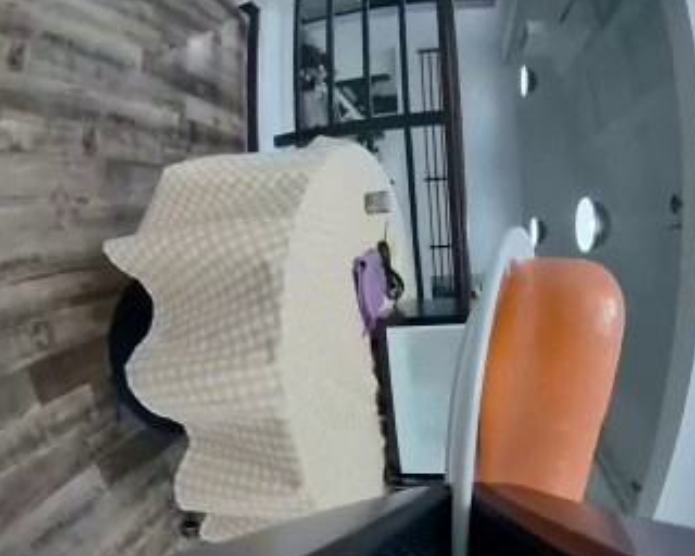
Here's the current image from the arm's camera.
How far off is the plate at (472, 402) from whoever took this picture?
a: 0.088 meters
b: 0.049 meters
a
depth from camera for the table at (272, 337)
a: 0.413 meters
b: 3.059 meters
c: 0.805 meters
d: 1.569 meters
a
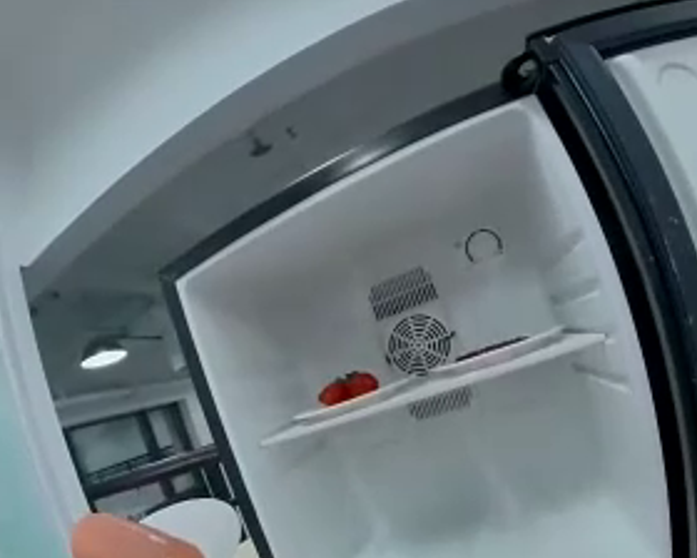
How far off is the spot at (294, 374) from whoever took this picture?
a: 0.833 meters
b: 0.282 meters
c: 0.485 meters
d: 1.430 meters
c
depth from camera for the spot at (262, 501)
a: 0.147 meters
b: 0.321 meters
b
